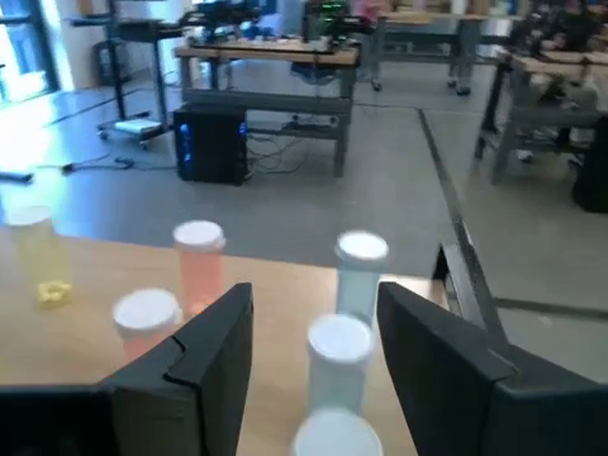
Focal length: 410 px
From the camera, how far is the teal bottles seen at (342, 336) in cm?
about 16.2 centimetres

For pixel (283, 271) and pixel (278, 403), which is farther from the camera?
pixel (283, 271)

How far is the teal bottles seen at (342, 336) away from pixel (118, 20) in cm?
about 357.0 centimetres

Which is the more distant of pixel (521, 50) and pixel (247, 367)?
pixel (521, 50)

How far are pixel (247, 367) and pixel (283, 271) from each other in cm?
about 21.1 centimetres

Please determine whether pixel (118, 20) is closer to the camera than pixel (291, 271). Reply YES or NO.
NO

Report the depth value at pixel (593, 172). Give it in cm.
about 280.0 centimetres

